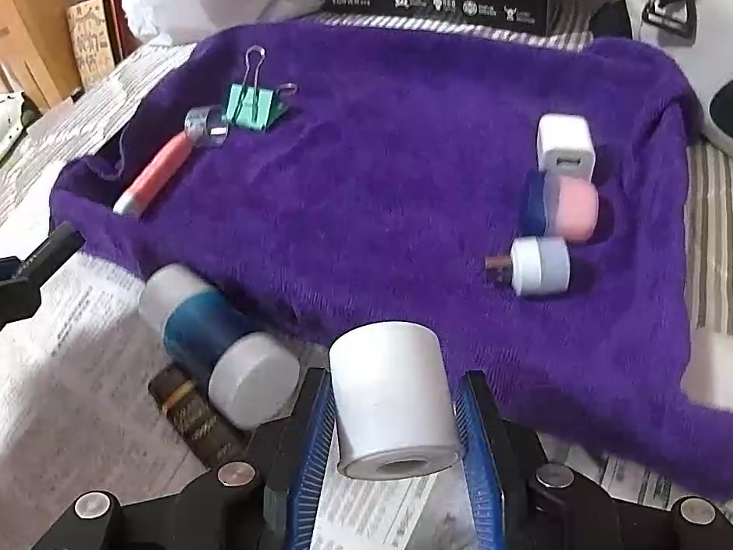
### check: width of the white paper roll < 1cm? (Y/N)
N

